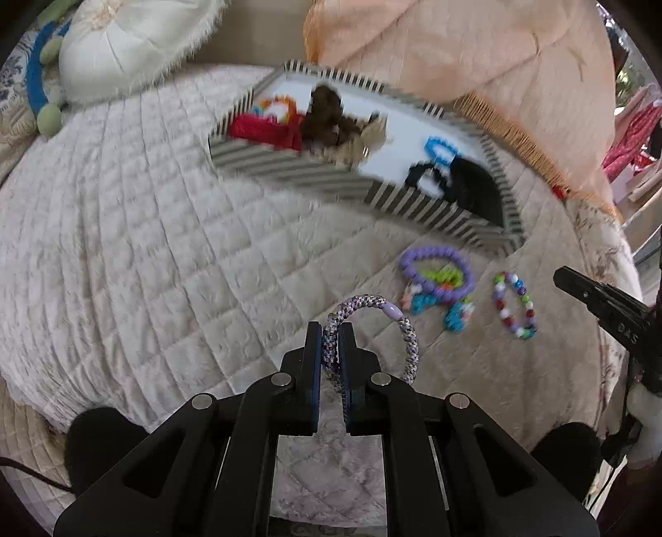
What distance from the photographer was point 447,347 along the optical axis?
17.9 cm

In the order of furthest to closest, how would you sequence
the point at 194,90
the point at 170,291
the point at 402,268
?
the point at 194,90
the point at 402,268
the point at 170,291

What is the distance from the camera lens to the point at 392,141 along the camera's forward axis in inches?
11.04

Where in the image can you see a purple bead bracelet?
(439, 269)

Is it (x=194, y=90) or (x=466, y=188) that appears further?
(x=194, y=90)

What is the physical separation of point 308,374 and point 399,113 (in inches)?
14.99

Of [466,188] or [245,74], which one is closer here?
[466,188]

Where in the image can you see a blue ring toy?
(35, 83)

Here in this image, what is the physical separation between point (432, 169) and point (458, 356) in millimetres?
200

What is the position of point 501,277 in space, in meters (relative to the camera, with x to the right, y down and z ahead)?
(0.184, 0.007, 0.225)

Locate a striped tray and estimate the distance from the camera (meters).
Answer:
(290, 169), 0.200 meters

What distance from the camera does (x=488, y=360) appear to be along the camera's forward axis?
0.181 meters

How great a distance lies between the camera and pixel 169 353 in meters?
0.134

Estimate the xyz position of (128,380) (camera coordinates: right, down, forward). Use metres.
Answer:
(-0.133, 0.073, 0.120)

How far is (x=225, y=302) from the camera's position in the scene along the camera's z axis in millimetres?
158

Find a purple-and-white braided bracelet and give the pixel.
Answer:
(404, 326)

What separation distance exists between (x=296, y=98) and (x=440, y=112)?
0.216 metres

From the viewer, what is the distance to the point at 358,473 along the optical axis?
128 millimetres

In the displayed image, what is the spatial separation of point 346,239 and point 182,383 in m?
0.160

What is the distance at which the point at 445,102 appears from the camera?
13.66 inches

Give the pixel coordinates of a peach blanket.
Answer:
(476, 50)

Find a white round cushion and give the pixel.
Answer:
(124, 46)

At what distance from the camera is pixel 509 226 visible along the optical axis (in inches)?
9.47
